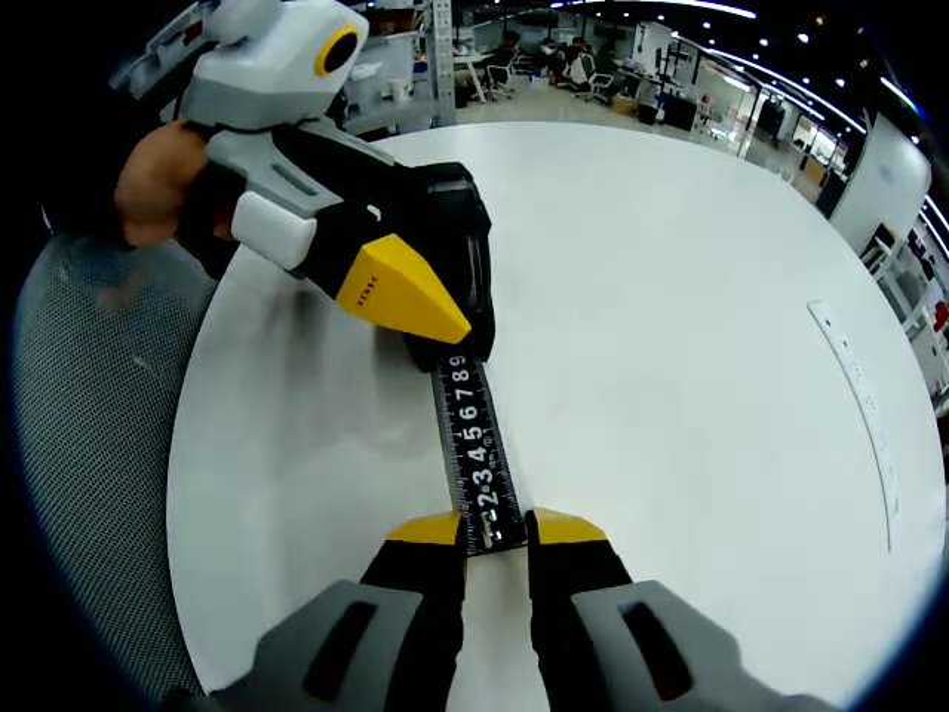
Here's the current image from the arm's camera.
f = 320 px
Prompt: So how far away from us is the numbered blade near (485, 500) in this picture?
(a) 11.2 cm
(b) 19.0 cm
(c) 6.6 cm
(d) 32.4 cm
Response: a

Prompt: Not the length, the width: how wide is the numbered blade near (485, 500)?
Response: 2.2 cm

